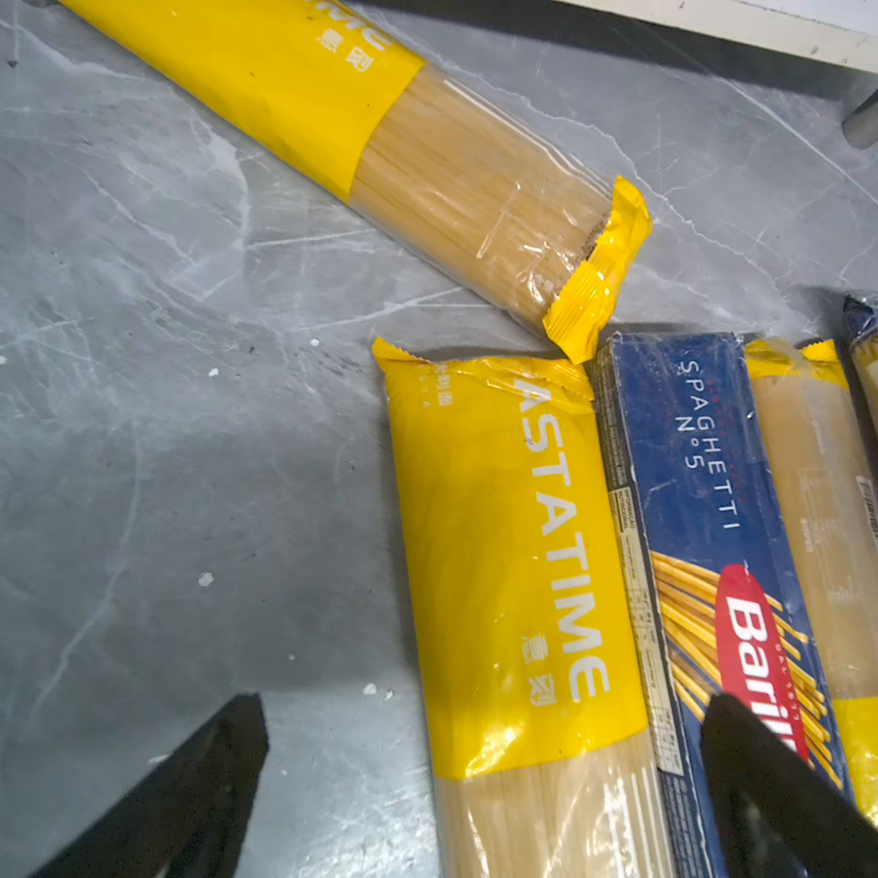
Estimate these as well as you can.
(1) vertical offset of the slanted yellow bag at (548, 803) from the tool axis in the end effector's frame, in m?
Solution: In the end effector's frame, the vertical correction needed to align with the slanted yellow bag at (548, 803) is 0.084m down.
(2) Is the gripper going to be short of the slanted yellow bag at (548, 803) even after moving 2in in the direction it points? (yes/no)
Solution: No
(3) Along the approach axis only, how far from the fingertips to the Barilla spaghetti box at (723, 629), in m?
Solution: The Barilla spaghetti box at (723, 629) is 0.070m ahead.
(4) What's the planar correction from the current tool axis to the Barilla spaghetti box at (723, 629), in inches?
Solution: It's 3.5in right and 2.0in down in the gripper's frame.
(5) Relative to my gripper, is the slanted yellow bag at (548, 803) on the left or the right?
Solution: For the slanted yellow bag at (548, 803), it's right.
